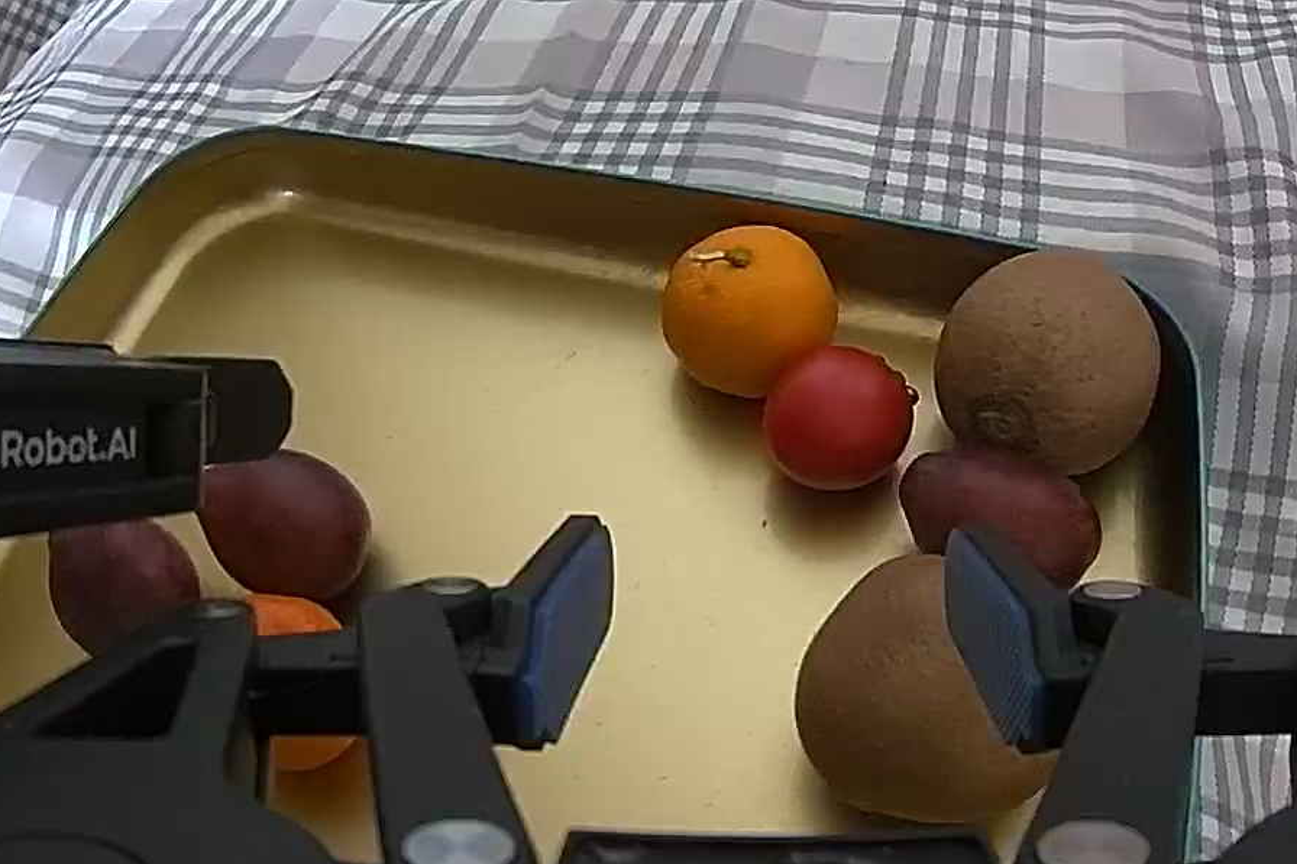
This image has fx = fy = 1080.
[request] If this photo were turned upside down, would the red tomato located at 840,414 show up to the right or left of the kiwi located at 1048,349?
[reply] right
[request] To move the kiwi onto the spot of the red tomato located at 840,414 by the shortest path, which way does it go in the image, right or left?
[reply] left
